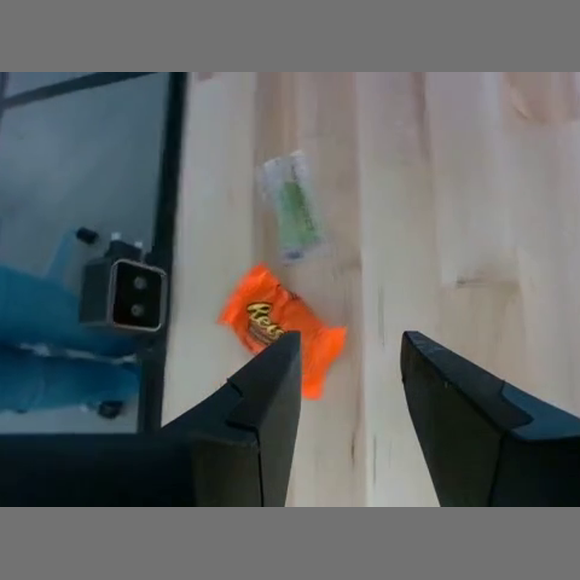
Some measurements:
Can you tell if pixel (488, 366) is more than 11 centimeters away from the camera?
yes

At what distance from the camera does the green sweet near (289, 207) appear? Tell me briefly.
26.3 centimeters.

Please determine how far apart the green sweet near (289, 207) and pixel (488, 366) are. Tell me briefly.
Estimated: 15.6 centimeters.

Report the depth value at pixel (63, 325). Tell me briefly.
About 80.8 centimeters.

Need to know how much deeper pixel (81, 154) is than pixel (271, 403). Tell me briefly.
Estimated 159.1 centimeters.

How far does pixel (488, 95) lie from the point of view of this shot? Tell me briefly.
Approximately 23.4 centimeters.

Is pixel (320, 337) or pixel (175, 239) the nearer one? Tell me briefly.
Going with pixel (320, 337).

